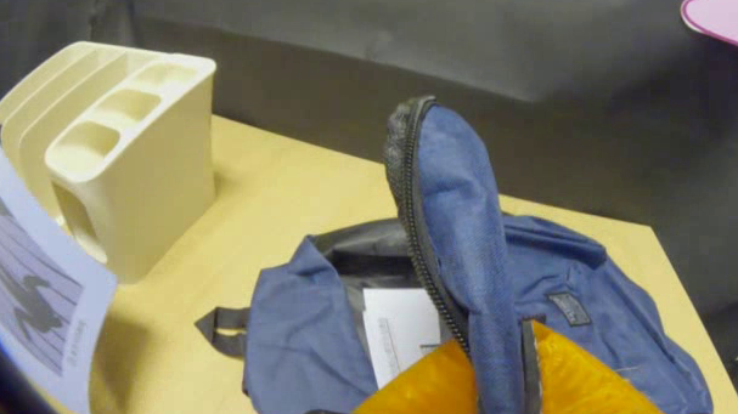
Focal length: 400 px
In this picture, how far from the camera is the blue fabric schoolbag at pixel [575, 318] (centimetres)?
The blue fabric schoolbag at pixel [575, 318] sits about 31.1 cm away.
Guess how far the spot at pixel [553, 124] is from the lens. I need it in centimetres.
Looks like 51.7 cm.
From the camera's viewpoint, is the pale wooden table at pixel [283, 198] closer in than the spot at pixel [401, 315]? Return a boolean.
false
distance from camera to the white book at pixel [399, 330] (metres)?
Somewhere near 0.328 m.
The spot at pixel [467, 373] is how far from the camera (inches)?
Its depth is about 4.2 in.
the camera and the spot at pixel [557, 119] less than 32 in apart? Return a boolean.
true
